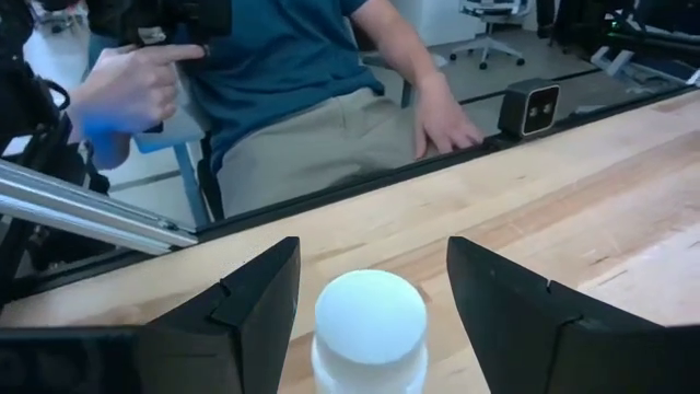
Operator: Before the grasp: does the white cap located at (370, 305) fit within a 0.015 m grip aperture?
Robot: No
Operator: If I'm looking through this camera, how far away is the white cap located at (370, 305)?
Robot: Around 11.3 cm
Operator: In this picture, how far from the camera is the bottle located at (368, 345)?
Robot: Around 10.2 cm
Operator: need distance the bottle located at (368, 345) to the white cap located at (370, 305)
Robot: Around 1.3 cm
